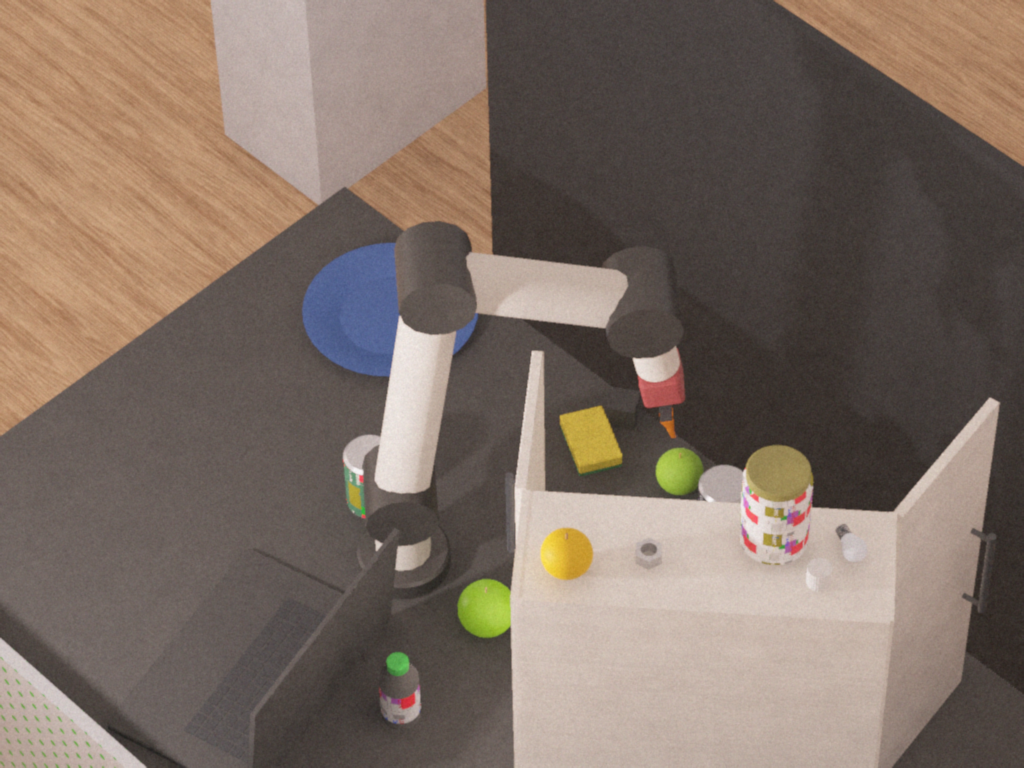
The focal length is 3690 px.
The bulb at (851, 544) is how far from the bottle at (399, 692)? I need it in metres. Just the number. 0.82
Which has the larger distance to the camera, the surface at (241, 36) or the surface at (400, 549)? surface at (241, 36)
Is the sponge at (591, 441) or is the bulb at (851, 544) the farther one from the camera? sponge
